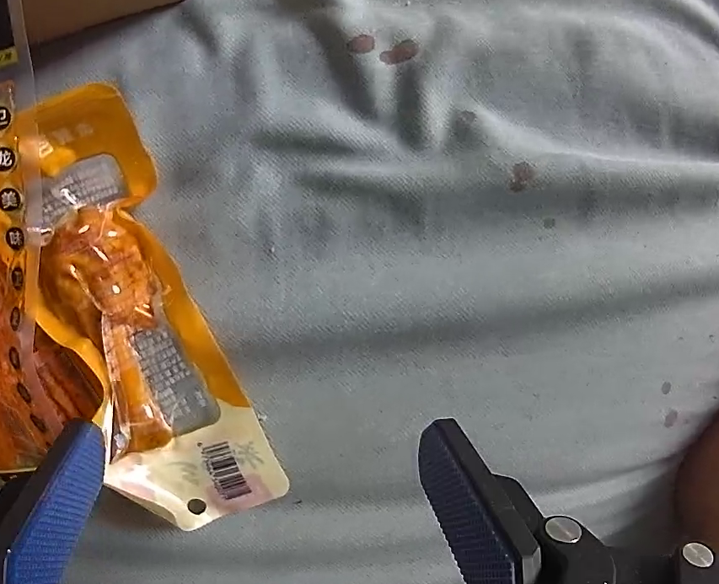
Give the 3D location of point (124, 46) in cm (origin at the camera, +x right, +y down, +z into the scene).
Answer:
(-8.7, -9.5, 17.4)

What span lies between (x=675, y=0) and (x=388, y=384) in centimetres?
19.6

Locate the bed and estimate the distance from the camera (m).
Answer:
(474, 56), 0.169 m

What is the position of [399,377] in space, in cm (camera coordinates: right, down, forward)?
(1.3, 2.7, 16.8)

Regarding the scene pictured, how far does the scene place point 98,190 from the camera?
0.166 meters

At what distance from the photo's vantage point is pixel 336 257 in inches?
6.58

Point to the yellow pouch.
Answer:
(136,326)

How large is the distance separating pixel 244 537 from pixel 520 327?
115 millimetres

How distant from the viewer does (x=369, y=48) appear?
16.9cm

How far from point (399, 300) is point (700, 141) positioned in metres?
0.136

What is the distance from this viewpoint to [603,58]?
170mm

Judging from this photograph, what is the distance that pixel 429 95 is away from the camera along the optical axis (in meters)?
0.168

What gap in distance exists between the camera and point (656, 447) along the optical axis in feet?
0.558

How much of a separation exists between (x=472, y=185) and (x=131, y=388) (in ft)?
0.428

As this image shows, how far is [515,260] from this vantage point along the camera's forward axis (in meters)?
0.168

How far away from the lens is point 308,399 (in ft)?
0.549
